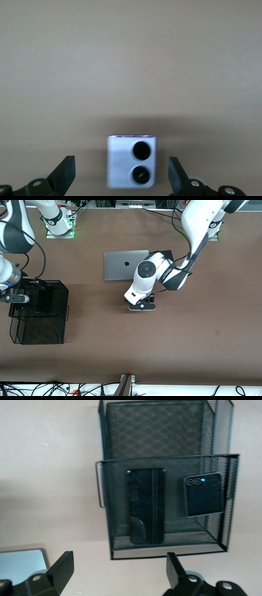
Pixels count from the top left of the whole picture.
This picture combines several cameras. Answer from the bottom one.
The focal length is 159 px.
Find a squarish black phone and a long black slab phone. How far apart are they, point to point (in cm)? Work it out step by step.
Squarish black phone: pixel (204, 494), depth ≈ 30.4 cm
Long black slab phone: pixel (147, 506), depth ≈ 31.5 cm
Gap in the image plane ≈ 11.0 cm
Depth gap = 31.5 − 30.4 = 1.1 cm
Total distance = √(gap in the image plane² + depth gap²) = √(11.0² + 1.1²) = 11.1 cm
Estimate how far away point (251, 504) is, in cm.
46.7
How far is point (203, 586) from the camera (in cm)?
10.1
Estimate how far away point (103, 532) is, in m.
0.47
